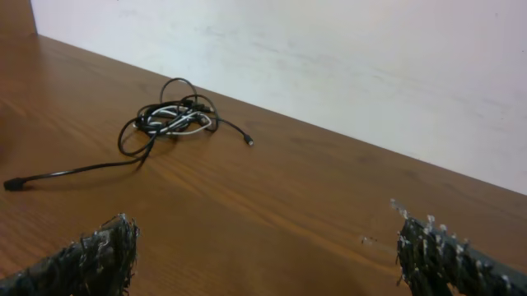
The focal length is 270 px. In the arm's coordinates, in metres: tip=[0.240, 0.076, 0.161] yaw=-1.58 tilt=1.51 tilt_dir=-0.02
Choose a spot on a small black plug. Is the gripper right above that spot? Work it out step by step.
Small black plug: at (13, 185)
Going straight down, the gripper lands: below the image
Gap right in the image: about -0.270 m
Gap up in the image: about 0.184 m
Image right, in the arm's axes = (cos(yaw), sin(yaw)) = (cos(-1.58), sin(-1.58)) = (-0.009, -1.000)
Image up, in the arm's axes = (-sin(yaw), cos(yaw)) = (1.000, -0.009)
Move = gap right * image right + gap up * image up = -0.270 * (-0.009, -1.000) + 0.184 * (1.000, -0.009) = (0.186, 0.268) m
Goal = tip + move = (0.240, 0.076) + (0.186, 0.268) = (0.426, 0.344) m
Length of the move = sqrt(0.186^2 + 0.268^2) = 0.326 m
Lined up (within 0.02 m)? 0.326 >= 0.02, so no
